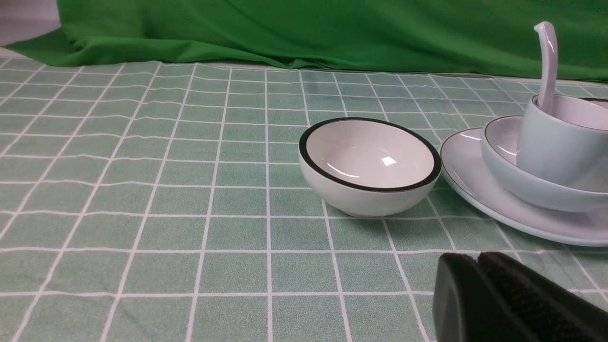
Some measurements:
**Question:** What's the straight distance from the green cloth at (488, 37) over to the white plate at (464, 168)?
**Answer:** 32.2 cm

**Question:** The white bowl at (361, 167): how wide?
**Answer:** 10.8 cm

